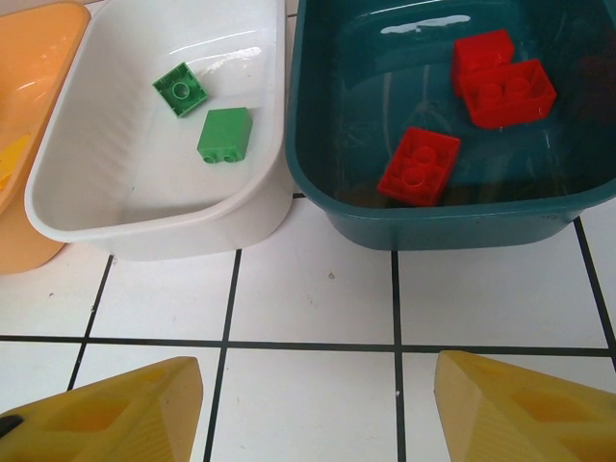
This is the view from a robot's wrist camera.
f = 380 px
Q1. Imagine arms parked at each side of the frame. Which arm, right or left, would need to stretch more to reach the white tub near (120,182)?
A. left B. right
A1. B.

Q2. Is a leftward sweep from the image centre the one that risks meeting the orange container near (37,53)?
A. yes B. no
A2. A.

